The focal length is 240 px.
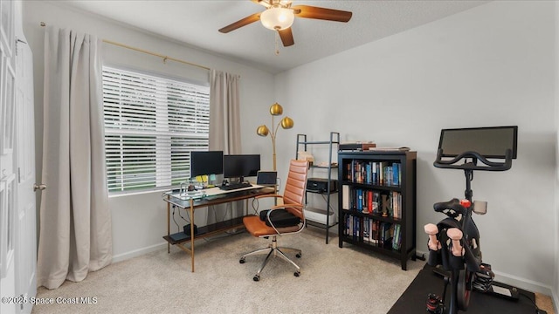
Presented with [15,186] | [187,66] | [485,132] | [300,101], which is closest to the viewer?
[15,186]

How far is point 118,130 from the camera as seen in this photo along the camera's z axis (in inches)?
103

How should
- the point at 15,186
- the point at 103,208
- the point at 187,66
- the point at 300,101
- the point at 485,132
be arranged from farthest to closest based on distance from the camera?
the point at 300,101
the point at 187,66
the point at 103,208
the point at 485,132
the point at 15,186

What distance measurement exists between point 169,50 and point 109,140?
1.31 m

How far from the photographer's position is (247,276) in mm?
2260

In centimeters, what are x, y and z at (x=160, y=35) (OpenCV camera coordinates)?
(-140, -144, 281)

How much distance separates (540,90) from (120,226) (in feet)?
13.7

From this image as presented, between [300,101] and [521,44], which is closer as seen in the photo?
[521,44]

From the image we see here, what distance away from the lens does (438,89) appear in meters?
2.48

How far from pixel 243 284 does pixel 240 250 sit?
727 millimetres

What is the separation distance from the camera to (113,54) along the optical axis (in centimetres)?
255

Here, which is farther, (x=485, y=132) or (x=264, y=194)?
(x=264, y=194)

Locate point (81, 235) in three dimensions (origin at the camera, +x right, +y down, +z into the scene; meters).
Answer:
(-1.87, 0.75, 2.26)

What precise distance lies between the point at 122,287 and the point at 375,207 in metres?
2.61

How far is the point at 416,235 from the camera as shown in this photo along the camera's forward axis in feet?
8.68

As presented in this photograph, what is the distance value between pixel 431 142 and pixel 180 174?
3.00 meters

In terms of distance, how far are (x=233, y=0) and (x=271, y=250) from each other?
244 cm

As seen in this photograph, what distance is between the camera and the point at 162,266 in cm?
247

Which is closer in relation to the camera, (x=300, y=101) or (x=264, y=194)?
(x=264, y=194)

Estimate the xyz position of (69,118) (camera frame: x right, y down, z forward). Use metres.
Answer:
(-1.94, -0.36, 2.21)

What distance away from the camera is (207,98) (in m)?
3.39

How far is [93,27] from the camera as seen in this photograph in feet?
7.92

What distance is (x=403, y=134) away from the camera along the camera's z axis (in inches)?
108
